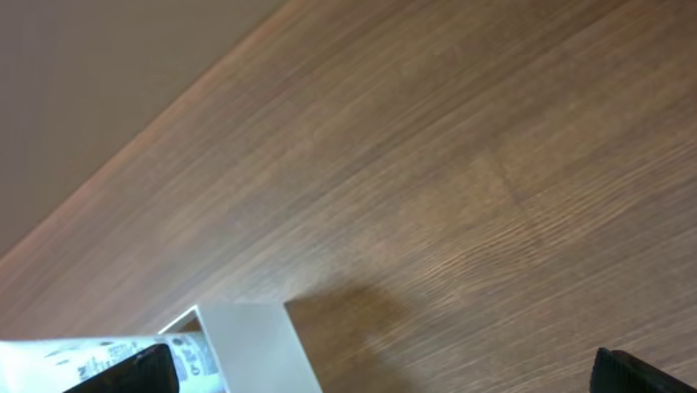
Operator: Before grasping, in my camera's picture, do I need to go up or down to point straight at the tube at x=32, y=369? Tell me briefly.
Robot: Down, in the camera frame.
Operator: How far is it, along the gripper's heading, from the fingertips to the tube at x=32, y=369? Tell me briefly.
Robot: Approximately 4.2 inches.
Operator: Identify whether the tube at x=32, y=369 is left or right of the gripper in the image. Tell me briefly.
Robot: Left, I think.
